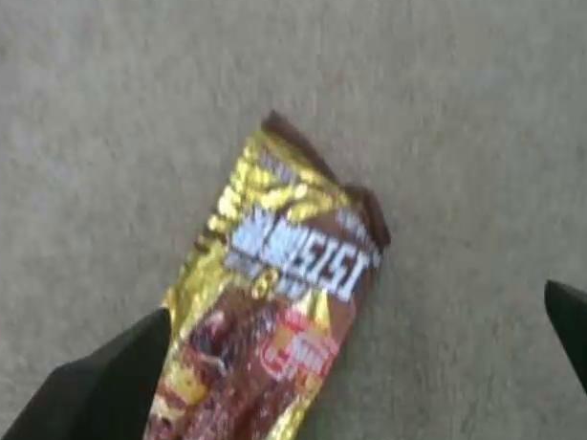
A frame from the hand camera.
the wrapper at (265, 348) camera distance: 17.3 cm
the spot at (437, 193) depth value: 19.6 cm
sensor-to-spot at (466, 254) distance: 18.8 cm
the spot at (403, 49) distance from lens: 21.4 cm
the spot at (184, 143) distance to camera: 21.5 cm
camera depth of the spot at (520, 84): 20.3 cm
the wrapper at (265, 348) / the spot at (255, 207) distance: 4.6 cm
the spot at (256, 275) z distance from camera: 18.4 cm
